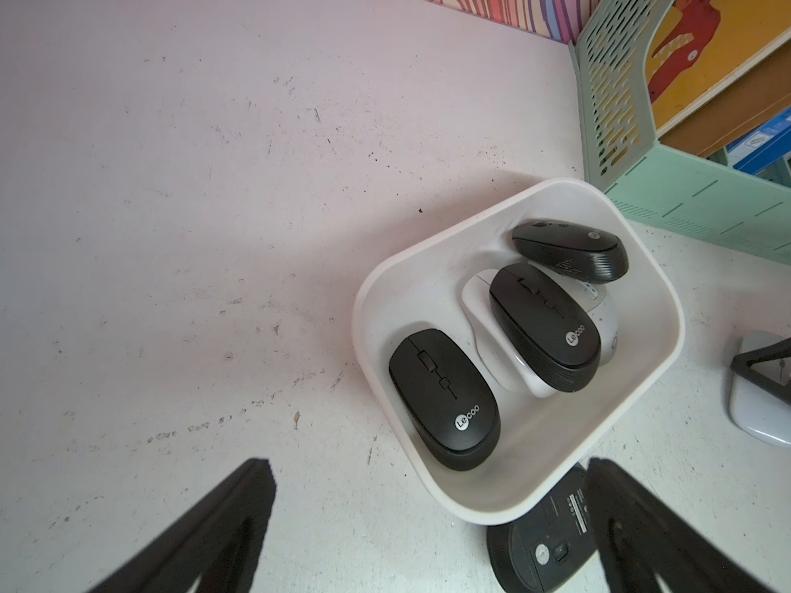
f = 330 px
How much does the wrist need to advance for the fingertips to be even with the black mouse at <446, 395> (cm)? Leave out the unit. 11.3
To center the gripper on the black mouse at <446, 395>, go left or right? right
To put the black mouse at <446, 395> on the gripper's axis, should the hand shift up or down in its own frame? down
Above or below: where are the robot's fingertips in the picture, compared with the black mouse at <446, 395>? below
